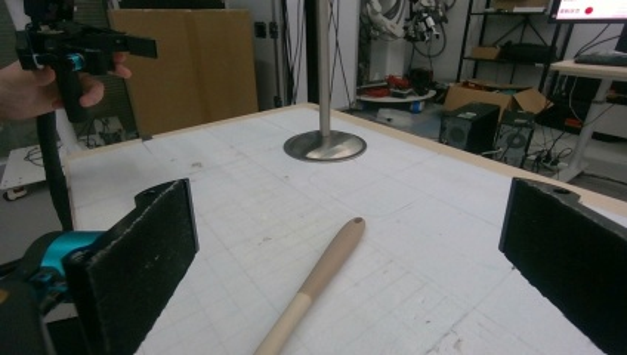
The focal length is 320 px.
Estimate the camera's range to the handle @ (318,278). 269 millimetres
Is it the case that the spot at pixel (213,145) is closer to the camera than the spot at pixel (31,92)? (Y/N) N
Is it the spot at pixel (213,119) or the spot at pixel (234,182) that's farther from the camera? the spot at pixel (213,119)
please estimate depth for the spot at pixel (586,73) 1264 millimetres
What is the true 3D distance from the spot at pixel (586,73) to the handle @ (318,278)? 1548 millimetres
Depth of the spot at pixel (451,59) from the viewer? 3253 millimetres
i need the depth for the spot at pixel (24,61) 312 millimetres
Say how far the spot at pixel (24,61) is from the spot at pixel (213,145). 301 millimetres
